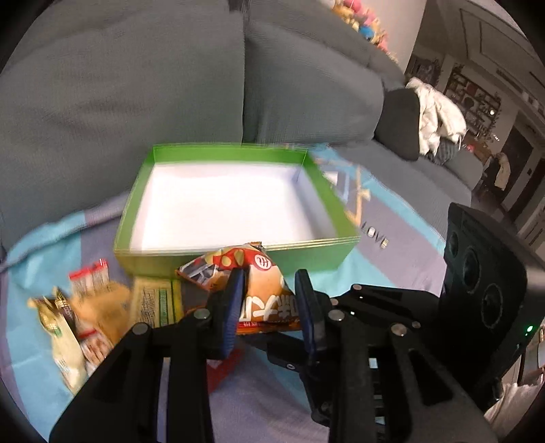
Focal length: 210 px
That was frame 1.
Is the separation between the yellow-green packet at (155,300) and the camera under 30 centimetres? Yes
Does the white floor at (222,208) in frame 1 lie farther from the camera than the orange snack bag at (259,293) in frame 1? Yes
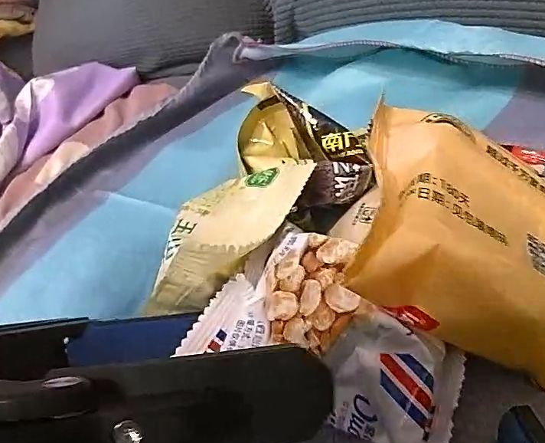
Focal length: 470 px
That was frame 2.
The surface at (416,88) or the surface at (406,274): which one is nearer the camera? surface at (406,274)
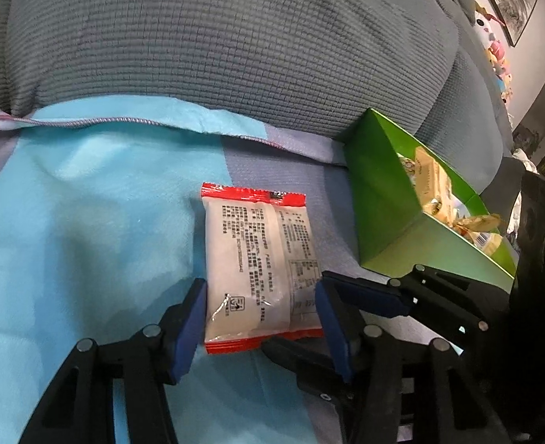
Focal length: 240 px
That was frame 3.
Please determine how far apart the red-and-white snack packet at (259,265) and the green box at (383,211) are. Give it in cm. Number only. 11.8
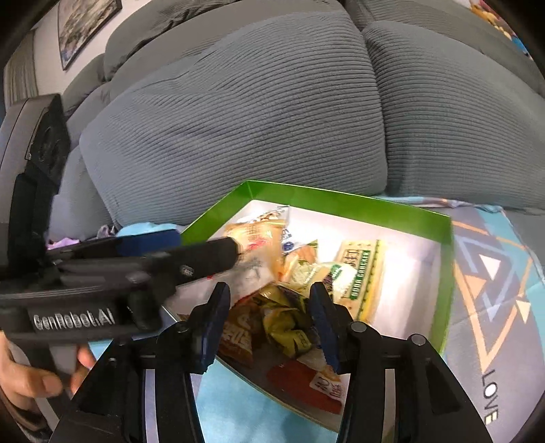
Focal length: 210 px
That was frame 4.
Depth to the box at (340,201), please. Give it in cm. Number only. 22.6
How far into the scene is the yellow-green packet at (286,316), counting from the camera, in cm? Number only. 13.4
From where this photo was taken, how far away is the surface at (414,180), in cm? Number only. 26.8
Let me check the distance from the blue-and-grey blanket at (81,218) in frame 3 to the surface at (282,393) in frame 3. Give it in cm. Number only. 16.0
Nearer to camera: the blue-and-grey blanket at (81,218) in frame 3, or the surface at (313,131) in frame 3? blue-and-grey blanket at (81,218) in frame 3
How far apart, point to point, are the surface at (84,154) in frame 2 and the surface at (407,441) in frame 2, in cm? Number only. 40.7
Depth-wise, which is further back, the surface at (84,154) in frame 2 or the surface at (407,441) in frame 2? surface at (84,154) in frame 2
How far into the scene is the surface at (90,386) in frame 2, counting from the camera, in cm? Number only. 6.8
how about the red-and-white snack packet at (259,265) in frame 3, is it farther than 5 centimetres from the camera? Yes
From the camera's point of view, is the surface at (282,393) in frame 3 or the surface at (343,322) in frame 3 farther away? surface at (282,393) in frame 3
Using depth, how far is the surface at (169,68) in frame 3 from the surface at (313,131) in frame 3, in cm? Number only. 17.7
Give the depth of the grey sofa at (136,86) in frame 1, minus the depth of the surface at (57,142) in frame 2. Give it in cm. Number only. -30.6
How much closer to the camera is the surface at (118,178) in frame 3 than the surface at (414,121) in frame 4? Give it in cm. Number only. 6.9
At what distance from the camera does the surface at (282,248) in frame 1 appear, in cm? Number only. 20.8
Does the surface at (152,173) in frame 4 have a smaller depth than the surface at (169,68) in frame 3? No
